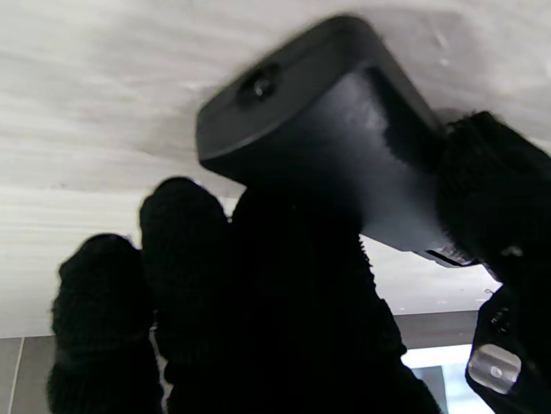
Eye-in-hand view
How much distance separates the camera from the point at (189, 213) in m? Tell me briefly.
The depth is 0.081m.
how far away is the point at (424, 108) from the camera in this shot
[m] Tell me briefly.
That's 0.072m.
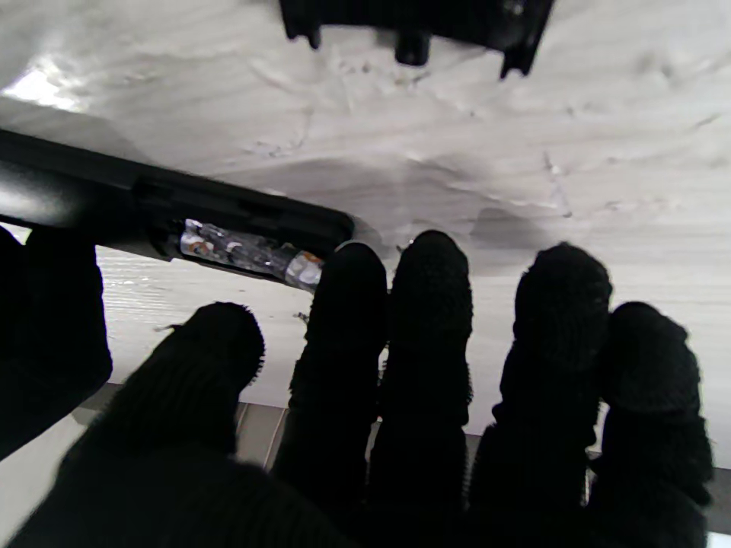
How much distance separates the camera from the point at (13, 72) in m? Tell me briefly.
The depth is 0.097m.
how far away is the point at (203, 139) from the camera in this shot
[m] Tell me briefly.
That's 0.102m.
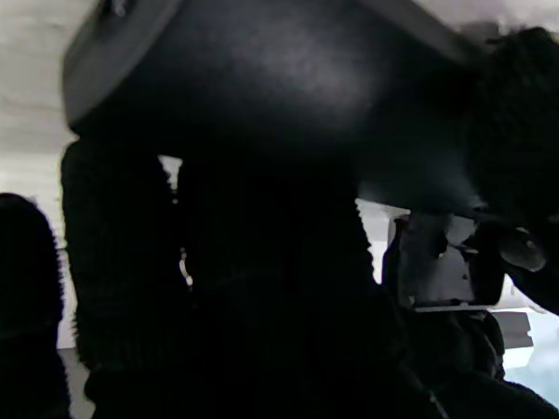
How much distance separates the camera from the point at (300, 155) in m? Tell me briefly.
The depth is 0.087m.
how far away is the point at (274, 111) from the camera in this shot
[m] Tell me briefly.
That's 0.074m.
